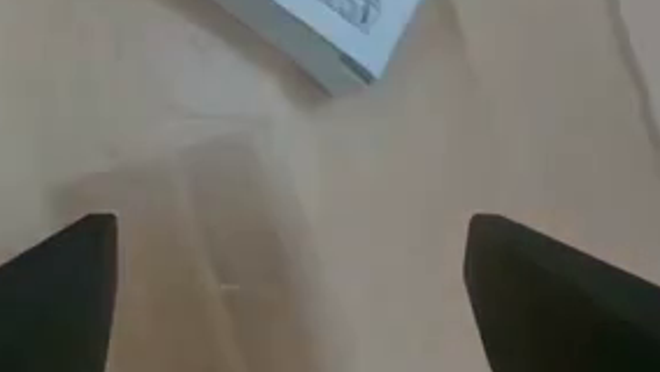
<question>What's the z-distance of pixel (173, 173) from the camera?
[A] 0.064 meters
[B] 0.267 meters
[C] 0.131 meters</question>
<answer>[C]</answer>
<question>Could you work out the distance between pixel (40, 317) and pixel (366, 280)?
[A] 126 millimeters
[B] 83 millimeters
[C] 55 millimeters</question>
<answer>[B]</answer>
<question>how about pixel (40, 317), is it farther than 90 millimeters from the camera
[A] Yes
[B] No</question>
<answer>[B]</answer>
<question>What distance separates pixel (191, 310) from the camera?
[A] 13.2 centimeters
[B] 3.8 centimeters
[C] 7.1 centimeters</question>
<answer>[A]</answer>
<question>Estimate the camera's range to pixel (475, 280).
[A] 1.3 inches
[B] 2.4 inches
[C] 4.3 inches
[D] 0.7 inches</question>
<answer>[C]</answer>
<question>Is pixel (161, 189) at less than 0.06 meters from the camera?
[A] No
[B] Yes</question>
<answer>[A]</answer>
